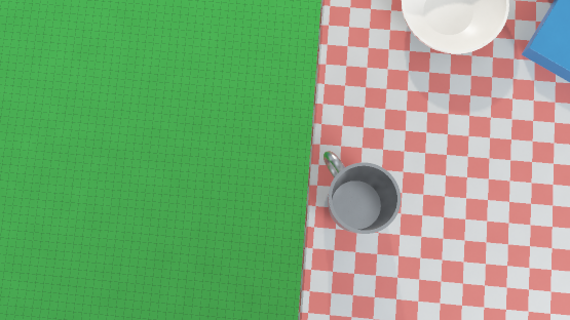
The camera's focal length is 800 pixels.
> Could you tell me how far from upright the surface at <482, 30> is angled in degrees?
about 53 deg
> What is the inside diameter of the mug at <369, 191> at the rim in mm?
about 68 mm
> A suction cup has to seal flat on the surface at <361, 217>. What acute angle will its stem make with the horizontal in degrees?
about 90 deg
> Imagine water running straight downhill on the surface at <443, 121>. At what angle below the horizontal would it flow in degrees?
about 0 deg
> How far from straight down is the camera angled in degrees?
about 11 deg
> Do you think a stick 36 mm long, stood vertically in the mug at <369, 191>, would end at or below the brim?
yep
